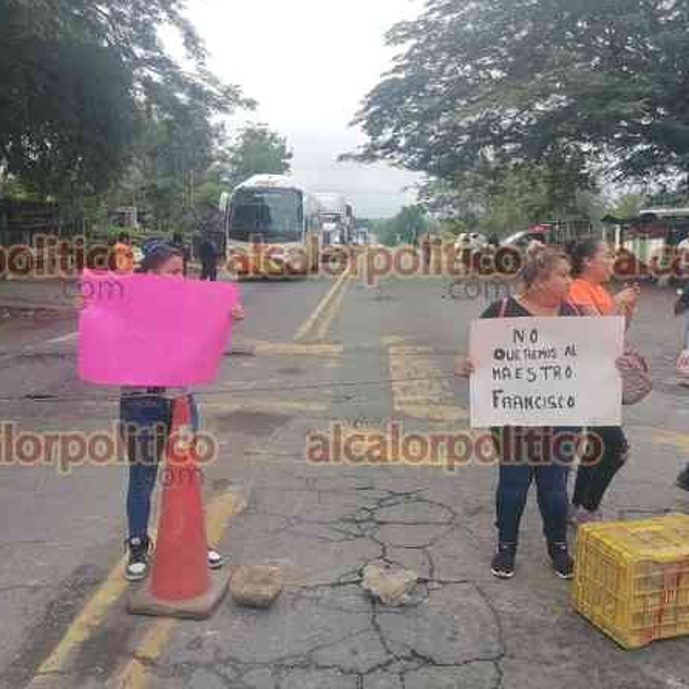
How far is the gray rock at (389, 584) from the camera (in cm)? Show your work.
Endpoints: (360, 582), (418, 582)
Actual size ~ 27.6 cm
Apparent size = 418 - 360 = 58 px
Focal length ~ 770 px
Distance = focal length * actual size / apparent size = 770 * 27.6 / 58 = 366.4 cm
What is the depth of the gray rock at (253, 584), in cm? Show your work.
Endpoints: (229, 586), (283, 586)
Actual size ~ 25.2 cm
Apparent size = 283 - 229 = 54 px
Distance = focal length * actual size / apparent size = 770 * 25.2 / 54 = 359.3 cm
